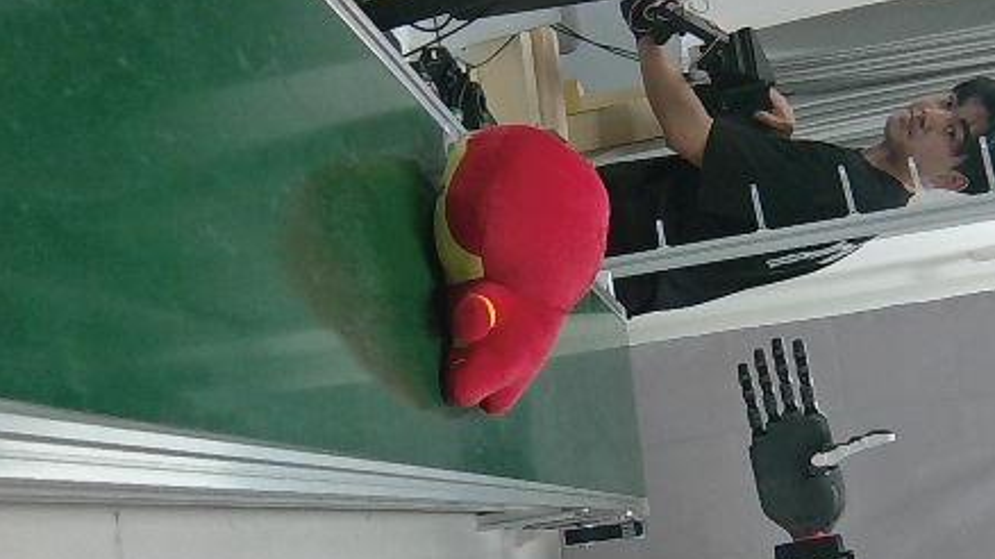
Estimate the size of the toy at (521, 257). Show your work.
Actual size ~ 18.5 cm
Endpoints: (521, 126), (521, 394)
Apparent size = 394 - 126 = 268 px
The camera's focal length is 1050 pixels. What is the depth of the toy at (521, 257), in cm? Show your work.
Distance from the camera = focal length * actual size / apparent size = 1050 * 18.5 / 268 = 72.5 cm
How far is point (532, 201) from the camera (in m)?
0.68
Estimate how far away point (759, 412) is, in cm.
141.9
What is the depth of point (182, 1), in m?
0.41
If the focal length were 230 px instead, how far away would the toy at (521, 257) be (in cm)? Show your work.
Distance from the camera = focal length * actual size / apparent size = 230 * 18.5 / 268 = 15.9 cm
